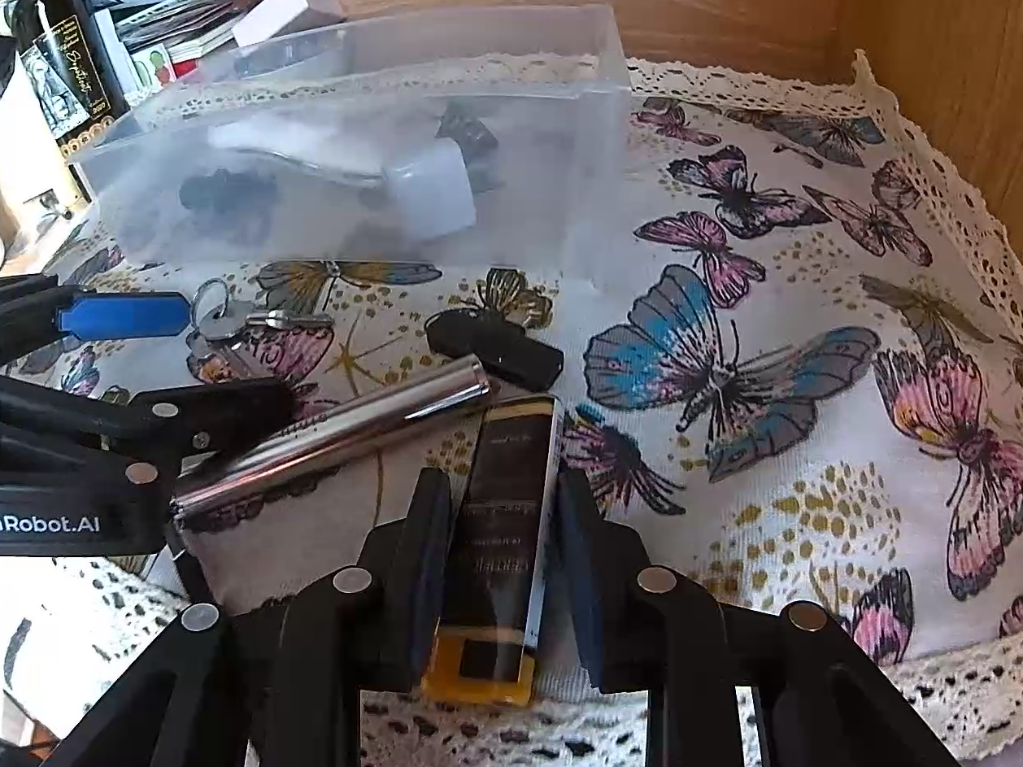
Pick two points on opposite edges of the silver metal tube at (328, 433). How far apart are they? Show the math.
Actual size ~ 1.5 cm
Opposite edges: (321, 414), (341, 466)
Size in the image = sqrt((341 - 321)**2 + (466 - 414)**2) = 56 px
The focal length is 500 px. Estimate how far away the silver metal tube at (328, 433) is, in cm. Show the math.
Distance = focal length * actual size / size in the image = 500 * 1.5 / 56 = 13.4 cm
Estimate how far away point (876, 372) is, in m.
0.12
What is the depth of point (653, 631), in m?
0.07
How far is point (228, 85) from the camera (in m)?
0.28
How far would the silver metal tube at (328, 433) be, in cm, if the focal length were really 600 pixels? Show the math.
Distance = focal length * actual size / size in the image = 600 * 1.5 / 56 = 16.1 cm
